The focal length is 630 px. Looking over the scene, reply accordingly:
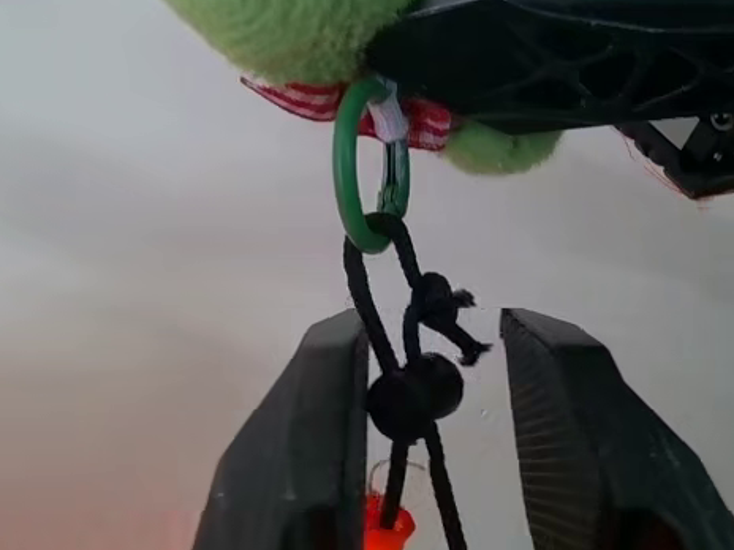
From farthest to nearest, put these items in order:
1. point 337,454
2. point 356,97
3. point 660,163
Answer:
1. point 660,163
2. point 356,97
3. point 337,454

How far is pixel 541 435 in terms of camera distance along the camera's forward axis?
0.077 metres

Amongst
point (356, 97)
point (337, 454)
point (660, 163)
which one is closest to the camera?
point (337, 454)

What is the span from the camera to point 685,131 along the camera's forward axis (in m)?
0.120

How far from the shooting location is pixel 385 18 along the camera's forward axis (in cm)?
8.0

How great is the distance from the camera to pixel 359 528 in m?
0.069

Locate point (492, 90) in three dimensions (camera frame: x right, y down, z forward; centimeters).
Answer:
(1.7, -2.5, 8.7)

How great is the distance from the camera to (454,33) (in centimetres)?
8.1

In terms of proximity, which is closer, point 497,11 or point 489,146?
point 497,11

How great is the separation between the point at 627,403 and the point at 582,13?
49 millimetres

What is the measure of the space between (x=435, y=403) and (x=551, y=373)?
1.7 cm

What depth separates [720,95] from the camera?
9.8 cm

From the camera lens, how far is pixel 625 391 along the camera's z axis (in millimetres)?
71

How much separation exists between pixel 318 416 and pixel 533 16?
0.184ft

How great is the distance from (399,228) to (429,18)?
0.105 feet

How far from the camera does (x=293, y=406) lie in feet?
0.234

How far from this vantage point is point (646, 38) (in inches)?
3.25

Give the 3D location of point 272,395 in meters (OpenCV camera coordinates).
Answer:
(-0.011, 0.015, 0.075)

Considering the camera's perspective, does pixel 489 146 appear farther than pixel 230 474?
Yes

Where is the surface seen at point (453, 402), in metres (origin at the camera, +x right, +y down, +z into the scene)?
(0.012, 0.018, 0.089)

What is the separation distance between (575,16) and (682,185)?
62 mm

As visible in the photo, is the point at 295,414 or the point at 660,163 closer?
the point at 295,414
